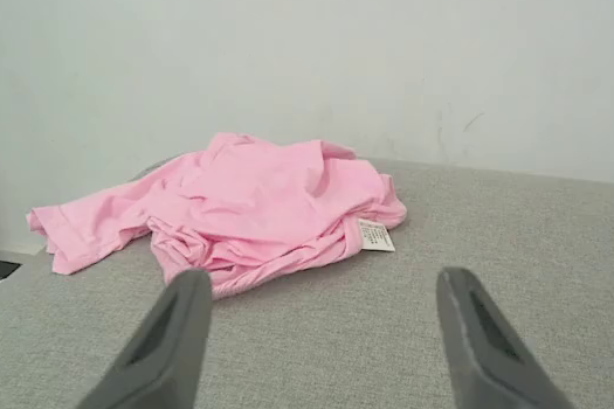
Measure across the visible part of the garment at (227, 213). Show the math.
True size ≈ 24.4 cm
Edge pixels: (52, 269), (373, 167)
Size in pixels = √((373 - 52)² + (269 - 167)²) = 337 px
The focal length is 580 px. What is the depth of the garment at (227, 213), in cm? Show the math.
Depth = focal length × true size / size in pixels = 580 × 24.4 / 337 = 42.0 cm
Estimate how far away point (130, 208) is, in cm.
45.8
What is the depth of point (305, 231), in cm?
38.0
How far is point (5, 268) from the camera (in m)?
1.045
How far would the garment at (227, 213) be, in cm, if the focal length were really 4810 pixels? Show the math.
Depth = focal length × true size / size in pixels = 4810 × 24.4 / 337 = 348.3 cm
